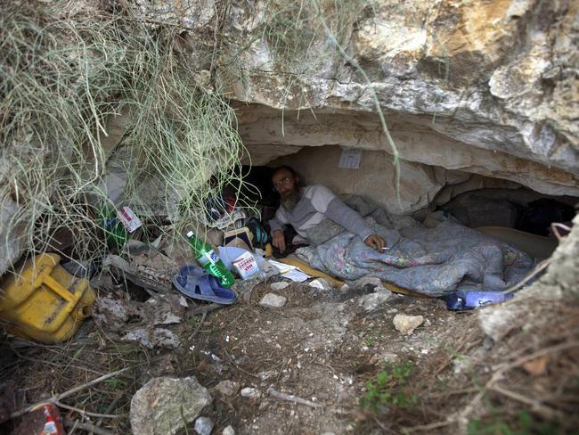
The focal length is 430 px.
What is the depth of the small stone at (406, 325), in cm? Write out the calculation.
Endpoints: (392, 320), (424, 322)
Physical size ≈ 16.6 cm
Size in pixels = √((424 - 392)² + (322 - 320)²) = 32 px
Depth = focal length · physical size / size in pixels = 430 · 16.6 / 32 = 223.1 cm
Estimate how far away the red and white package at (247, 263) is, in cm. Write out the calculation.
Endpoints: (240, 255), (253, 276)
Physical size ≈ 19.1 cm
Size in pixels = √((253 - 240)² + (276 - 255)²) = 25 px
Depth = focal length · physical size / size in pixels = 430 · 19.1 / 25 = 328.5 cm
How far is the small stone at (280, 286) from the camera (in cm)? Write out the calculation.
Endpoints: (270, 288), (289, 283)
Physical size ≈ 13.4 cm
Size in pixels = √((289 - 270)² + (288 - 283)²) = 20 px
Depth = focal length · physical size / size in pixels = 430 · 13.4 / 20 = 288.1 cm
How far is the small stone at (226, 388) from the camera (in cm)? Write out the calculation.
Endpoints: (215, 385), (238, 391)
Physical size ≈ 11.2 cm
Size in pixels = √((238 - 215)² + (391 - 385)²) = 24 px
Depth = focal length · physical size / size in pixels = 430 · 11.2 / 24 = 200.7 cm
